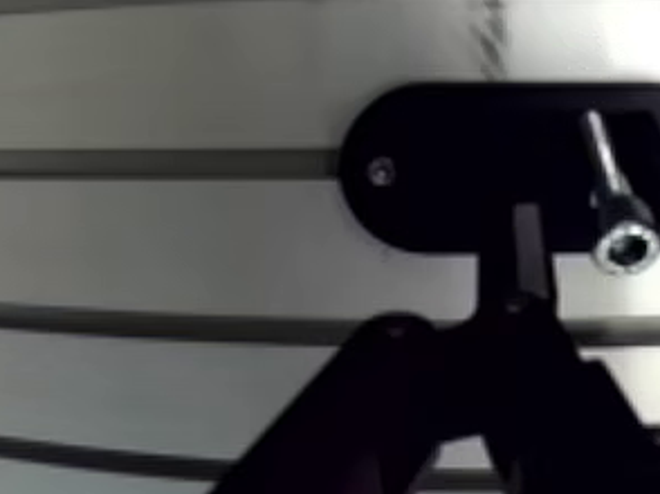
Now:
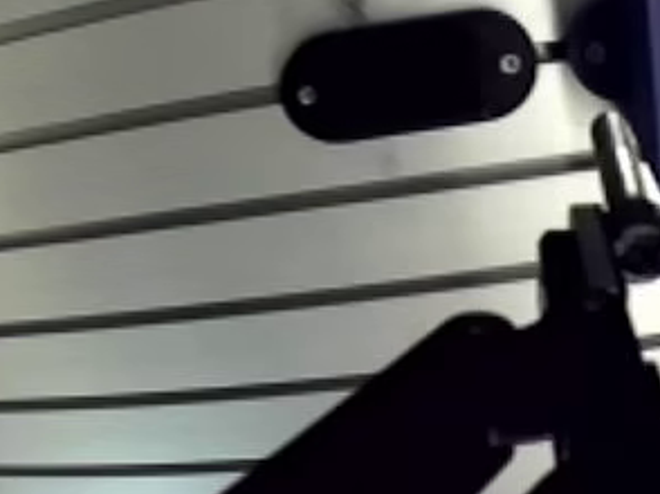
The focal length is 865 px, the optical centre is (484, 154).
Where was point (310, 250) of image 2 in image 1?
hidden
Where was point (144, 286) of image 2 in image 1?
[89, 416]
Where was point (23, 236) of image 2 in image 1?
out of view
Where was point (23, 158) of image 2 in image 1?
out of view
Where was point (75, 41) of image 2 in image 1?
[57, 31]
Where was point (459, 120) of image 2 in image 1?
hidden
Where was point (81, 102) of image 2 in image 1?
[48, 124]
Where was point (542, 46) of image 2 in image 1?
out of view
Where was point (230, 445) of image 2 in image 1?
out of view
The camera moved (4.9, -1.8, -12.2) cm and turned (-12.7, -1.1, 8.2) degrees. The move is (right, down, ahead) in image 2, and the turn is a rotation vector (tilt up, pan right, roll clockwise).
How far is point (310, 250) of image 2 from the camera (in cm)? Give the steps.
In image 1: hidden, so can't triangulate
Depth by eye ~ 38.0 cm
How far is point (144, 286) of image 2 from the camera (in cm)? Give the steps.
In image 1: (89, 416)
Lens distortion: too large to triangulate
Depth by eye ~ 38.6 cm
